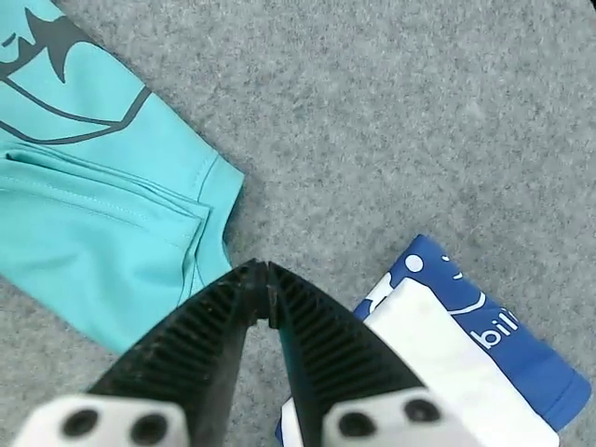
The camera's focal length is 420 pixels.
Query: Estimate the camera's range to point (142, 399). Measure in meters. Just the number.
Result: 0.080
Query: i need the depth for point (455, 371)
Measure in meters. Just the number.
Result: 0.266
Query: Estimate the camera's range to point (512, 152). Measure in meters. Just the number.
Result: 0.284
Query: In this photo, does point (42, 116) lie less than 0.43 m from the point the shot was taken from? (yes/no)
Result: yes
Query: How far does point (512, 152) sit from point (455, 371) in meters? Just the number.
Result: 0.148
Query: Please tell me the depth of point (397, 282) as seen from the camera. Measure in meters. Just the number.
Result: 0.263
